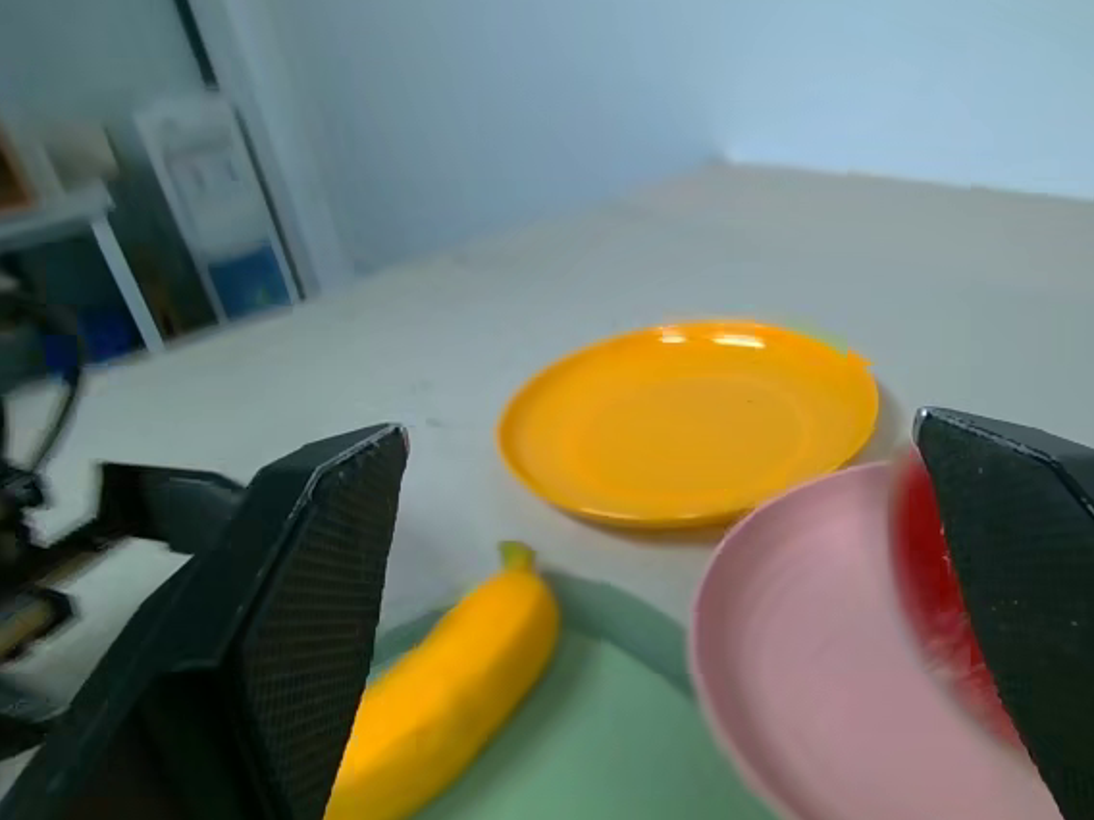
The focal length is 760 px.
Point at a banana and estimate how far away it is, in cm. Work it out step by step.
Location: (422, 722)
Opposite edges: (386, 674), (475, 757)
Apparent size = √((475 − 386)² + (757 − 674)²) = 122 px
Real size ≈ 3.7 cm
Distance = focal length × real size ÷ apparent size = 760 × 3.7 ÷ 122 = 23.0 cm
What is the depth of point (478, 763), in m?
0.24
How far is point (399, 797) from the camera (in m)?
0.21
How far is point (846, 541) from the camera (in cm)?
29.3
